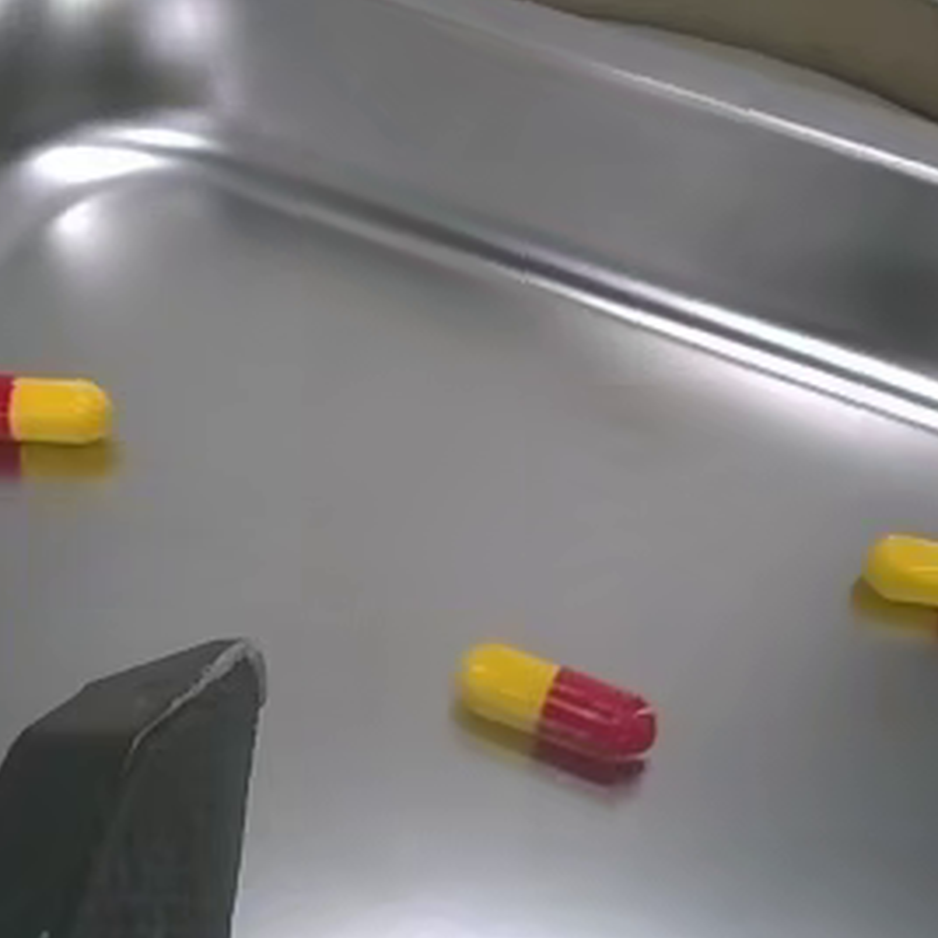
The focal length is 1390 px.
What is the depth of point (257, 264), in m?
0.183
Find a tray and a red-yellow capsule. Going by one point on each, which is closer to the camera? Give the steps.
Tray: at (498, 316), depth ≈ 18.1 cm
Red-yellow capsule: at (575, 712), depth ≈ 13.5 cm
Depths: 13.5 < 18.1
Answer: red-yellow capsule
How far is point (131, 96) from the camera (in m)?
0.192
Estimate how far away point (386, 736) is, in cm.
13.8
